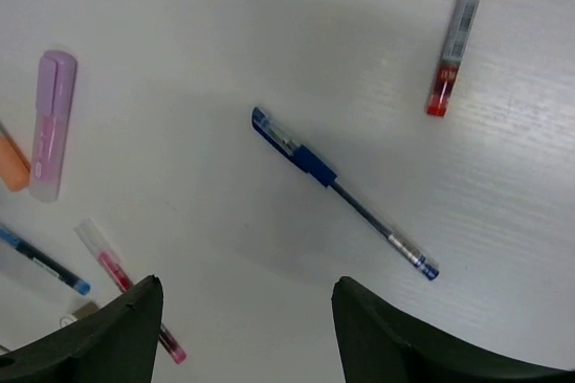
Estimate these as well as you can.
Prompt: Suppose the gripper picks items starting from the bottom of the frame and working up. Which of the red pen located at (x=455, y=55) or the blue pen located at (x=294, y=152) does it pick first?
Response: The blue pen.

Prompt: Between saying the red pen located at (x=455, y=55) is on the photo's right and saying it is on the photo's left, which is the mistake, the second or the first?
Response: The second.

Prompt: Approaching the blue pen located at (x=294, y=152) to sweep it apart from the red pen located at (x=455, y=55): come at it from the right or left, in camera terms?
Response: Right.

